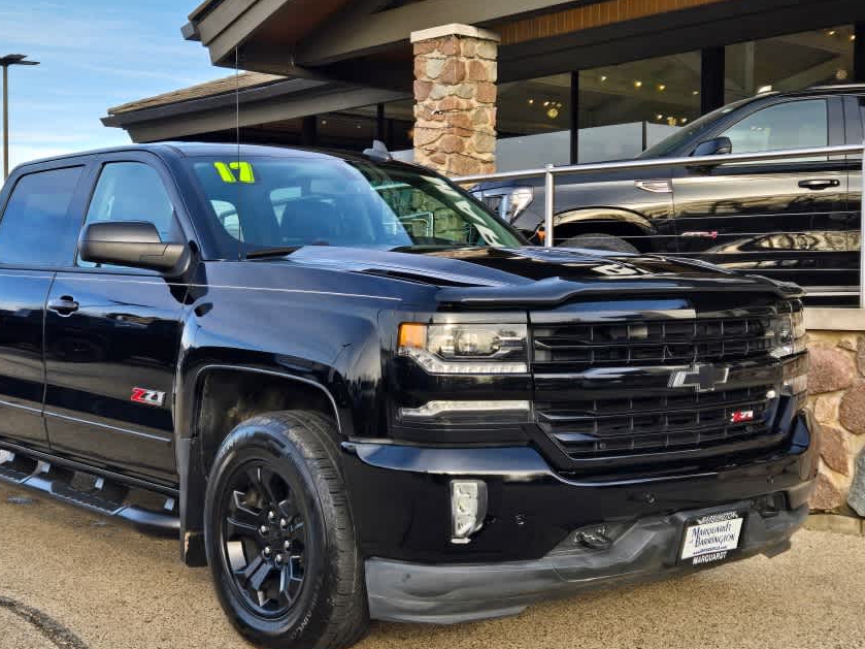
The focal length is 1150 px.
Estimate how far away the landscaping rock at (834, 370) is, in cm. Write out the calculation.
Endpoints: (817, 345), (817, 395)
Actual span ≈ 27.6 cm
Apparent span = 395 - 345 = 50 px
Distance from the camera = focal length · actual span / apparent span = 1150 · 27.6 / 50 = 634.8 cm
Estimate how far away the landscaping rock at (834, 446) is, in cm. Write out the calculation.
Endpoints: (832, 427), (833, 471)
Actual span ≈ 24.2 cm
Apparent span = √((833 - 832)² + (471 - 427)²) = 44 px
Distance from the camera = focal length · actual span / apparent span = 1150 · 24.2 / 44 = 632.5 cm
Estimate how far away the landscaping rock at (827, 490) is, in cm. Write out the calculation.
Endpoints: (825, 474), (825, 512)
Actual span ≈ 21.0 cm
Apparent span = 512 - 474 = 38 px
Distance from the camera = focal length · actual span / apparent span = 1150 · 21.0 / 38 = 635.5 cm
